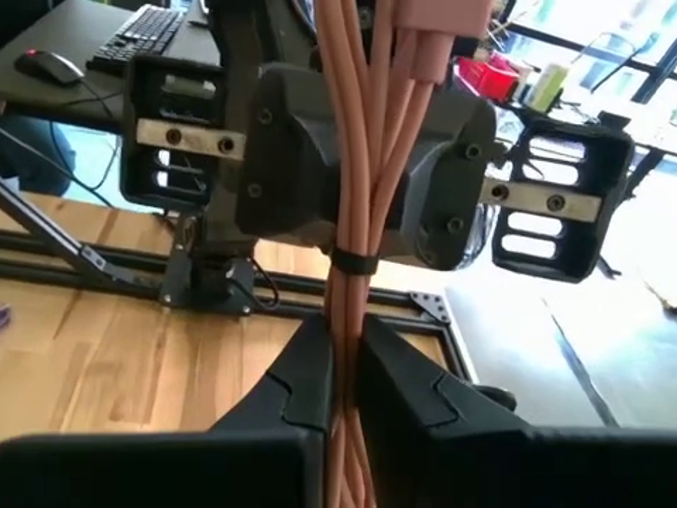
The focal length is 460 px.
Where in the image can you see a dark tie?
(354, 263)

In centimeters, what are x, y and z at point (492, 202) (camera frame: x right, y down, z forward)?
(5.5, -1.9, 16.9)

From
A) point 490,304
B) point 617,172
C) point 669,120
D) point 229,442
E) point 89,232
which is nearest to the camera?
point 229,442

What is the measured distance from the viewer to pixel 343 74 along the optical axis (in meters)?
0.085

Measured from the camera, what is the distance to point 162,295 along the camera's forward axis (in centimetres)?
60.0

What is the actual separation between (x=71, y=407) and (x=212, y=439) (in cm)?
54.2

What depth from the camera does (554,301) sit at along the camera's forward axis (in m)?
2.531

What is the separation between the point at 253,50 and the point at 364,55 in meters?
0.313

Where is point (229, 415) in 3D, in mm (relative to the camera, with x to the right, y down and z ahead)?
(-15, 22, 62)

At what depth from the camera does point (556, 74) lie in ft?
7.081

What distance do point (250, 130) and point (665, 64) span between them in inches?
193.94

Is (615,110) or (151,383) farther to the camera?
(615,110)

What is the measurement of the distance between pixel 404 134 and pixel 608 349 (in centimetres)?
266.6

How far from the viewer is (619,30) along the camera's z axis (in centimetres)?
358.2

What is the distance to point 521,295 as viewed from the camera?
8.088 ft

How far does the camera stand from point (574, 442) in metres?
0.037

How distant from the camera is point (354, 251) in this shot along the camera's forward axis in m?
0.093

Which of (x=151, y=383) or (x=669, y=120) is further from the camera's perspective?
(x=669, y=120)
